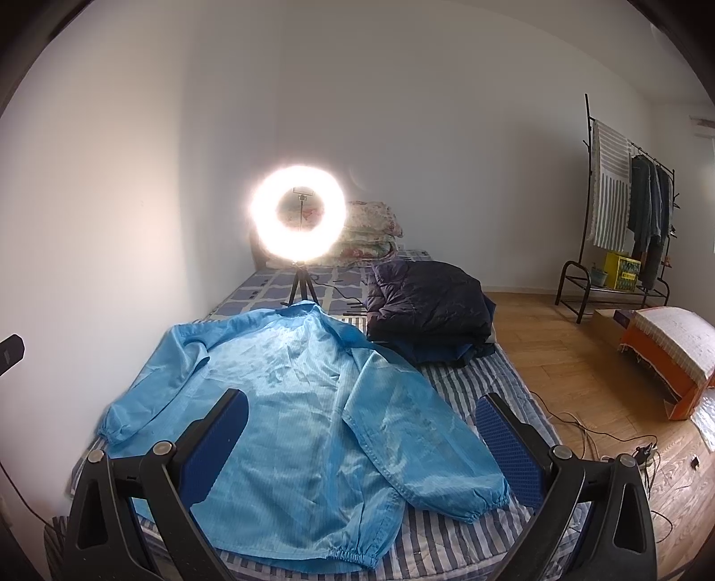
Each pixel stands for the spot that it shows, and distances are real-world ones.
dist point (386, 498) to point (121, 403):
0.593 metres
point (536, 259) camera range:
1.971 metres
depth of point (227, 270):
1.177 metres
nearer the camera, point (386, 498) or point (128, 273):
point (386, 498)
range delta point (535, 154) minus point (522, 512):
1.347 metres
distance between point (128, 273) and point (535, 154):
2.560 metres
